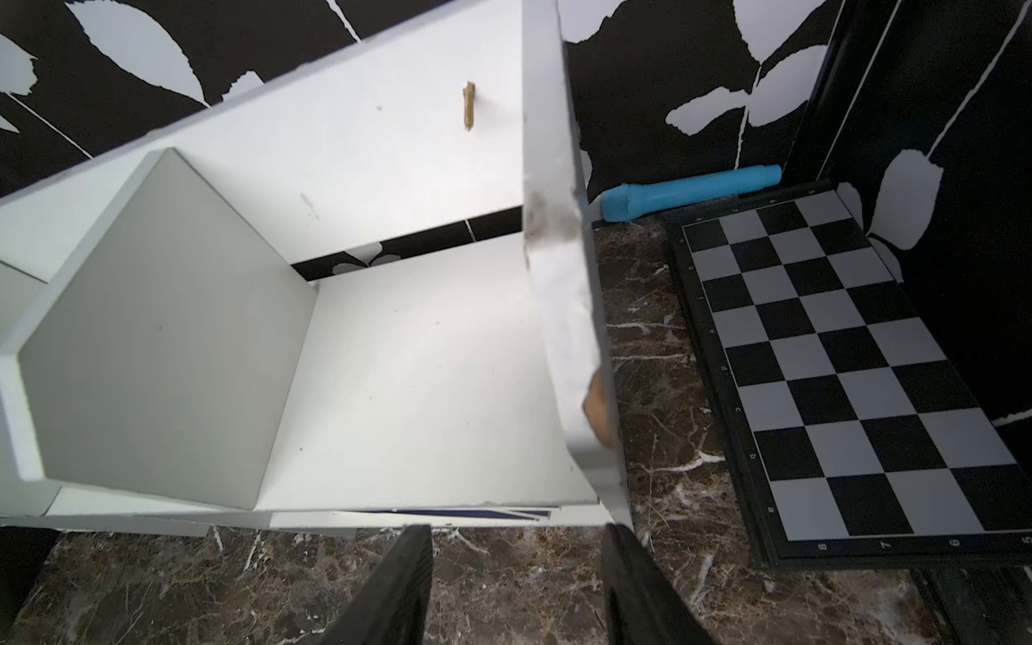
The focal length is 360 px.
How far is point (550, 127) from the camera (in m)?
0.082
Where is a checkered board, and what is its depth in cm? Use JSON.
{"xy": [879, 475], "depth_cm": 28.1}
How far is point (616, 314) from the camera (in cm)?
46.2
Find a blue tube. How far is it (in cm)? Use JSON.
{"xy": [629, 200], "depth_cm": 49.3}
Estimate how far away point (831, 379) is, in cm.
32.0
